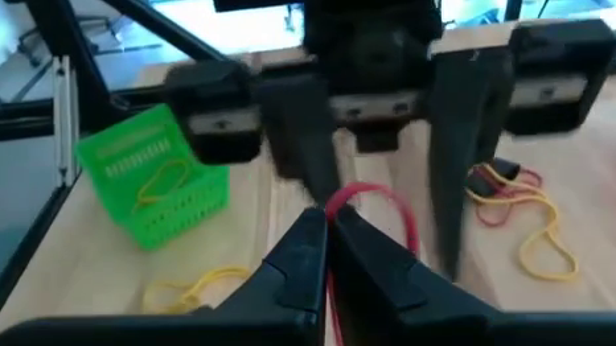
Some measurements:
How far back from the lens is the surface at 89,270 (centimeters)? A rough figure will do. 38 cm.
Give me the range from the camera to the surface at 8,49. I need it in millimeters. 2738 mm.
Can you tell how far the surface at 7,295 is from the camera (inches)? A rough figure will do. 14 in.
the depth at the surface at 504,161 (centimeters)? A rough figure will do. 40 cm.
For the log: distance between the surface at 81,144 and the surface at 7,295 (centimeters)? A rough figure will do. 15 cm.
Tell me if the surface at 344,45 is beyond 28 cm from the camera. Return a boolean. False
